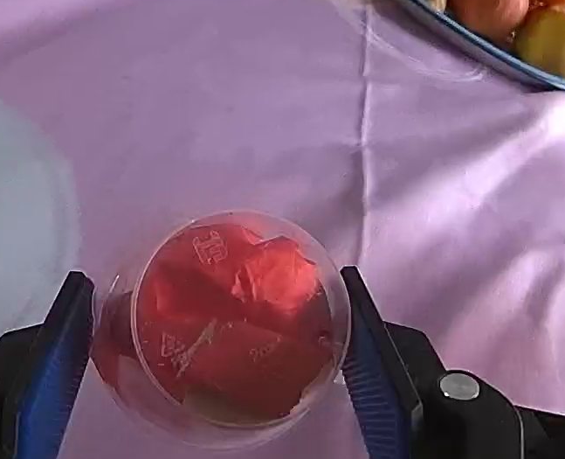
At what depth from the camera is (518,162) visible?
335mm

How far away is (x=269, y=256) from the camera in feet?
0.360

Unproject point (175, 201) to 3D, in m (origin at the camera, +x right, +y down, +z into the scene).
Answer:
(-0.043, -0.011, 0.212)

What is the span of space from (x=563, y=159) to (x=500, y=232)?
13.9cm

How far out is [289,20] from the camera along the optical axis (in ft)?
1.127

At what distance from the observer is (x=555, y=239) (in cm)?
29.7

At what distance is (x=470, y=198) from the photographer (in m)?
0.287

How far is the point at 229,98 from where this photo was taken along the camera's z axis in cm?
26.7

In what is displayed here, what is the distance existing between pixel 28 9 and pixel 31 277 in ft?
0.556

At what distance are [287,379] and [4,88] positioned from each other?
19.2 cm

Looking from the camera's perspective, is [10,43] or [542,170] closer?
[10,43]

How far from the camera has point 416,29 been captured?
412 mm

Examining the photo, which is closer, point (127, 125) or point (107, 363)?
point (107, 363)

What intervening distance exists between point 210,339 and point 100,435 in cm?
7.6

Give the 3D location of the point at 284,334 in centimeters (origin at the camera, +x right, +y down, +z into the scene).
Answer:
(0.1, 2.0, 10.2)

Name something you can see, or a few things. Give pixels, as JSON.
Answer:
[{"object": "clear cup", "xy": [230, 330]}]

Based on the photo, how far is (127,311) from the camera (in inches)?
3.94

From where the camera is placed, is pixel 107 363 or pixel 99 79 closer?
pixel 107 363
